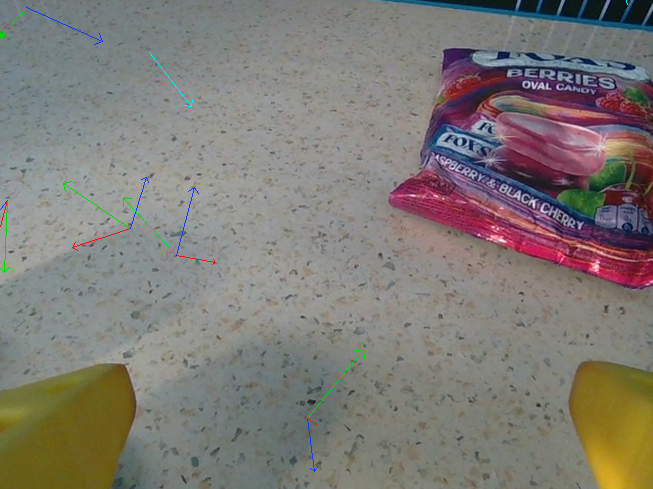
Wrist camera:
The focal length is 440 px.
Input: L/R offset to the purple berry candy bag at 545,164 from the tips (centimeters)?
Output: 9.0 to the right
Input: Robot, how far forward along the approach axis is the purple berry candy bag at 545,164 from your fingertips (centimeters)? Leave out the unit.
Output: 12.5
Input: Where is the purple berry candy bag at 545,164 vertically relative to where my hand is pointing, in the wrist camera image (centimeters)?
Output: 0.8 up
